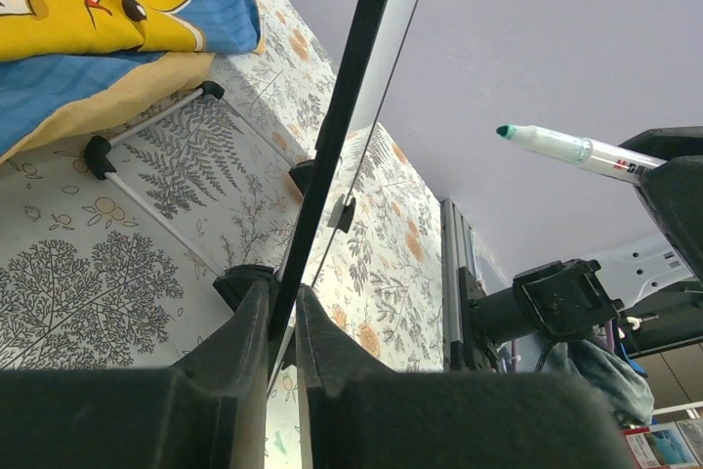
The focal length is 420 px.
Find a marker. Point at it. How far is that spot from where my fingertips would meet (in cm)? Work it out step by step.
Where the fingertips would meet: at (284, 292), depth ≈ 14.9 cm
Marker: at (572, 151), depth ≈ 13.8 cm
Forward = object depth - fingertip depth = 13.8 - 14.9 = -1.1 cm
Right of the fingertips ≈ 9.5 cm
Down from the fingertips ≈ -4.8 cm
Straight-line distance = √(forward² + right² + down²) = √((-1.1)² + 9.5² + (-4.8)²) = 10.7 cm
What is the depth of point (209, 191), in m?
0.288
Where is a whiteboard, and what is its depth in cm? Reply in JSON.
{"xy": [344, 127], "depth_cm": 10.1}
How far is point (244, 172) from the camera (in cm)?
33.3
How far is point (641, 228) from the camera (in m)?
0.738
